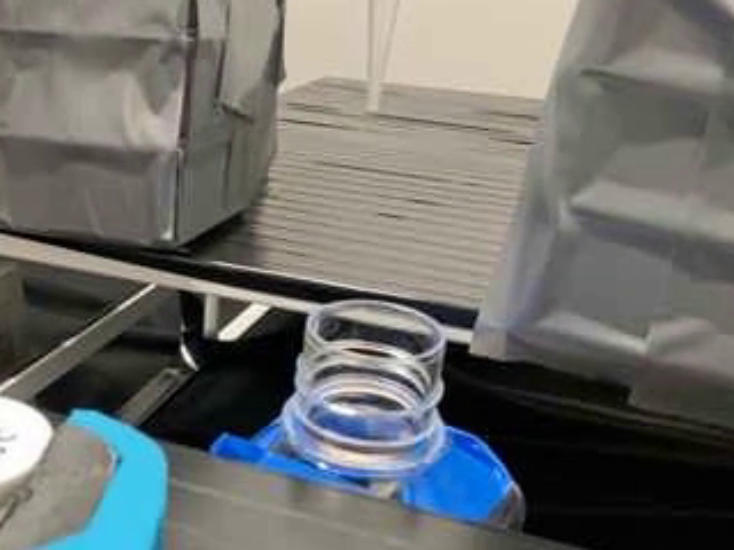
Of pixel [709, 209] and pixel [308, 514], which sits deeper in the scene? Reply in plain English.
Looking at pixel [709, 209] and pixel [308, 514], the one further back is pixel [709, 209].
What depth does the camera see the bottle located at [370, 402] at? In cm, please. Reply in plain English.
The distance between the camera and the bottle located at [370, 402] comes out to 23.3 cm.
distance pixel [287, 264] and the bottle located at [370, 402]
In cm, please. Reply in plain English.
The actual distance between pixel [287, 264] and the bottle located at [370, 402] is close to 13.3 cm.
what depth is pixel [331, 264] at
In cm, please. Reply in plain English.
Pixel [331, 264] has a depth from the camera of 36.4 cm.
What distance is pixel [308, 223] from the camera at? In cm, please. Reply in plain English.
Pixel [308, 223] is at a depth of 41.4 cm.
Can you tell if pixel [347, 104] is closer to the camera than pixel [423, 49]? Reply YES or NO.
YES
